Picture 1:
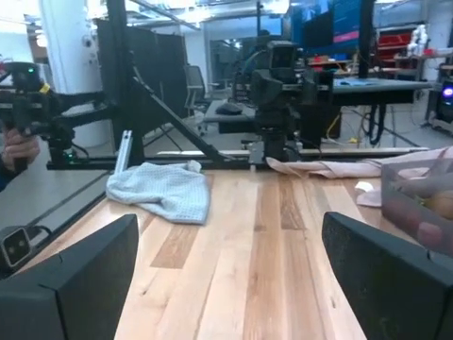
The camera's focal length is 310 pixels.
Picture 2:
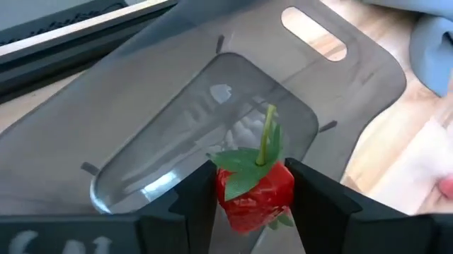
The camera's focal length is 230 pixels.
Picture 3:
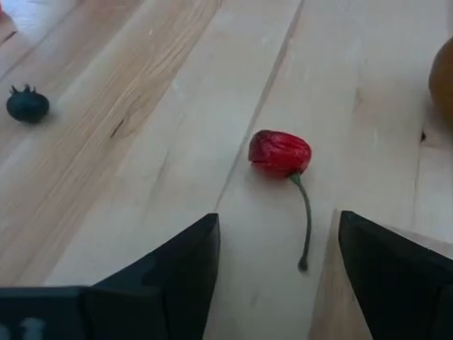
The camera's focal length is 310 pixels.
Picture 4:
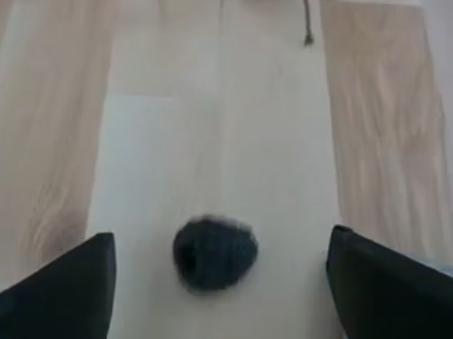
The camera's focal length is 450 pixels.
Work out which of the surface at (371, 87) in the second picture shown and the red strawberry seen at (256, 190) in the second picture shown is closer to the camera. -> The red strawberry seen at (256, 190) in the second picture shown
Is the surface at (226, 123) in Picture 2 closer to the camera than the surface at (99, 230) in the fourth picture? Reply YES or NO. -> NO
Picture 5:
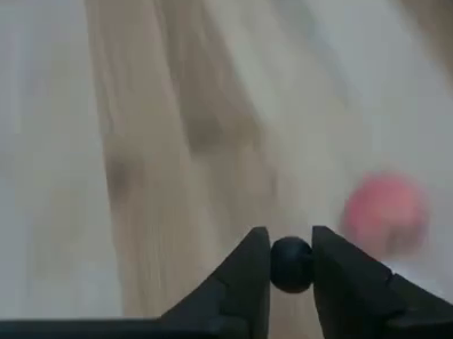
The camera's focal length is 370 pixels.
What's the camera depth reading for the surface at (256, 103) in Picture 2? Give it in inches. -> About 8.3 inches
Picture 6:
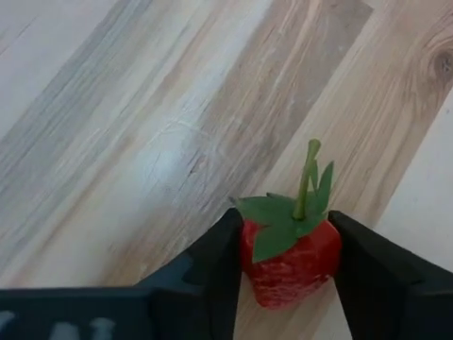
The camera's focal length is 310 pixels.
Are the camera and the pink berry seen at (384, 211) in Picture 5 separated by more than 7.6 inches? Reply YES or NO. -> NO
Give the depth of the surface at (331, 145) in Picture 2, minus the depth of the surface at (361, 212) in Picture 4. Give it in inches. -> 2.0 inches
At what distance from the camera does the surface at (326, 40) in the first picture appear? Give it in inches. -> About 44.6 inches
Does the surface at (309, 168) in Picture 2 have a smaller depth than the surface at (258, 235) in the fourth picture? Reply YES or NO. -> YES
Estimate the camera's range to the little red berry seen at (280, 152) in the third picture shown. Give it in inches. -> About 4.3 inches
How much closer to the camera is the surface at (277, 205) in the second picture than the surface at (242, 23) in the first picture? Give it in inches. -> 175.5 inches
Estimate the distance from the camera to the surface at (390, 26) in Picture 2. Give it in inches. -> About 12.1 inches
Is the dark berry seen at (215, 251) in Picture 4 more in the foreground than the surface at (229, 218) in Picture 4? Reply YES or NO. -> YES
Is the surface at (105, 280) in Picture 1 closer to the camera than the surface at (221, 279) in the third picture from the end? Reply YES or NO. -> YES
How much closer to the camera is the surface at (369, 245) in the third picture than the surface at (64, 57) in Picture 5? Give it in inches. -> 5.9 inches
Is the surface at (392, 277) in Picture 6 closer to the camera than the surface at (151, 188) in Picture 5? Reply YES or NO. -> YES
